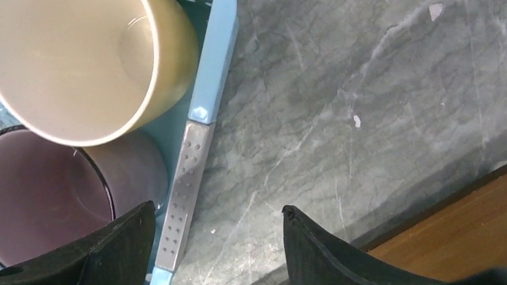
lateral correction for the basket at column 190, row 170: Left
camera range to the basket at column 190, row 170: 0.156 m
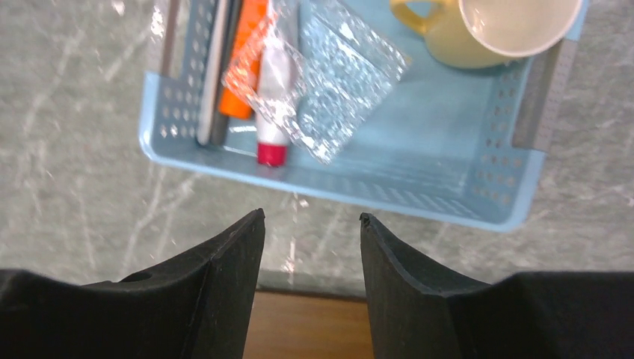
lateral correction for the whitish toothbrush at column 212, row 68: Left
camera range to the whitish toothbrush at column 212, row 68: 0.292 m
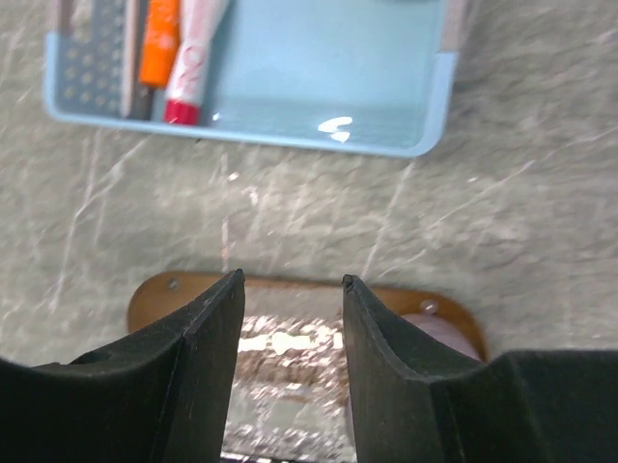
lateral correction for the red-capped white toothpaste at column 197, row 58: Left
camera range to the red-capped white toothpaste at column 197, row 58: 0.342 m
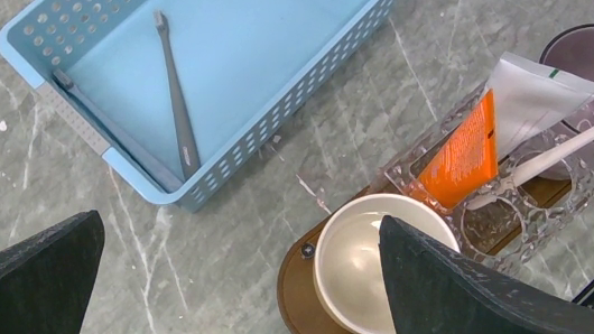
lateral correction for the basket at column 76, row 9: Left
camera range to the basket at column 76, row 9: 0.424 m
